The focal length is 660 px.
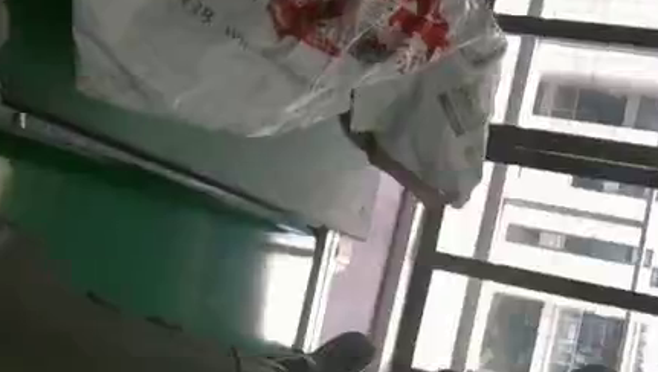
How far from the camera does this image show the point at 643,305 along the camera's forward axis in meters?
2.846

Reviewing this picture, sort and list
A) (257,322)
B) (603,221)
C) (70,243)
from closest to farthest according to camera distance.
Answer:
1. (70,243)
2. (257,322)
3. (603,221)

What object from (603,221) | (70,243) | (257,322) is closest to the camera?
(70,243)

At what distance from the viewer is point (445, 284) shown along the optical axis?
10.591ft

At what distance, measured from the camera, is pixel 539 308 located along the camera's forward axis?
306.5 cm

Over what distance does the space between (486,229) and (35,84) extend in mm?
2992

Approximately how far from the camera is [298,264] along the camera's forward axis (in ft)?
2.838

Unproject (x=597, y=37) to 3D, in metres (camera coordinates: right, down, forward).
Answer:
(1.369, -0.768, 3.229)

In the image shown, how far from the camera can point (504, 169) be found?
3.296 meters

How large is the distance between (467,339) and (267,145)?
275.3 cm

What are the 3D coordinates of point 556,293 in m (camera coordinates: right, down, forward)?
(1.094, 0.520, 3.044)

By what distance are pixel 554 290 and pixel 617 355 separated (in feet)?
1.383

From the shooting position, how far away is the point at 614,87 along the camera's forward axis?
3.135 m

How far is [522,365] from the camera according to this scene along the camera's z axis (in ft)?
9.985

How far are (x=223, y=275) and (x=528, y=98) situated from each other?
2895 mm

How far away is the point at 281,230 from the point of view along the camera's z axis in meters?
0.819

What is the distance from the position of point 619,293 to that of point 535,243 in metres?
0.471

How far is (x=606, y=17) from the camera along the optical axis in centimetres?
323.6

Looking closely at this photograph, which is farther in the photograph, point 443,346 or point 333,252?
point 443,346

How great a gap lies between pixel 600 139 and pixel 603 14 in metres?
0.674

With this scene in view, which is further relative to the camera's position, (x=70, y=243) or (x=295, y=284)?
(x=295, y=284)

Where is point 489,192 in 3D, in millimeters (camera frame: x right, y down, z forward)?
(819, 34, 3299)

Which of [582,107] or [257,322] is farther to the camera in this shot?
[582,107]
